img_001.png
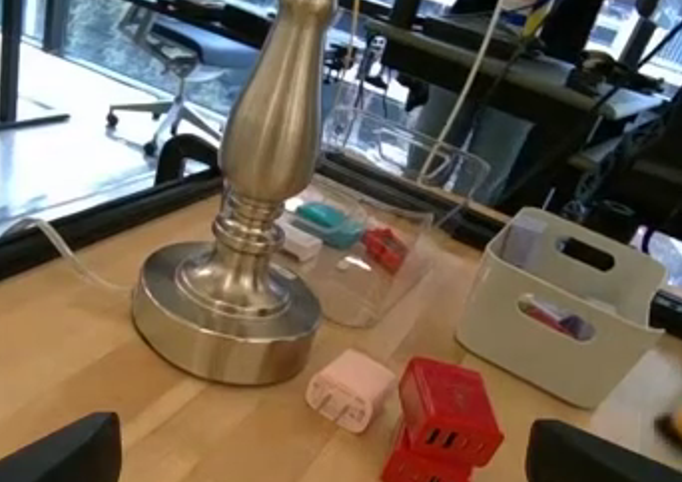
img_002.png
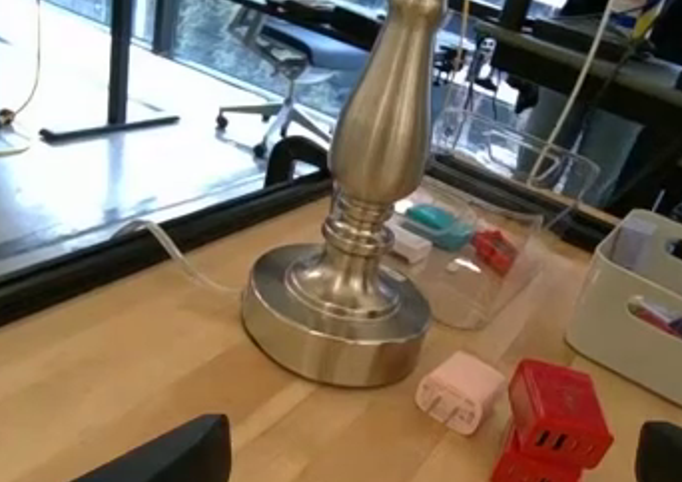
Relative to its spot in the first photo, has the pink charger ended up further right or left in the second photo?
right
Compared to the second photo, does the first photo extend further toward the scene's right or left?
right
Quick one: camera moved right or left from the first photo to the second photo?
left
